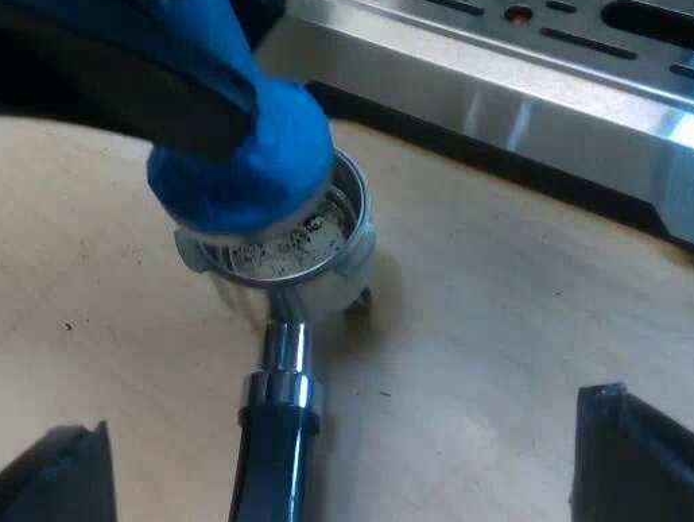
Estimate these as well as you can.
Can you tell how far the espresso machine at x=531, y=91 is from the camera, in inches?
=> 11.9 inches
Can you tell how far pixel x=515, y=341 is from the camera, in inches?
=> 11.7 inches
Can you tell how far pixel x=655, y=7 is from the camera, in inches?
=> 12.4 inches
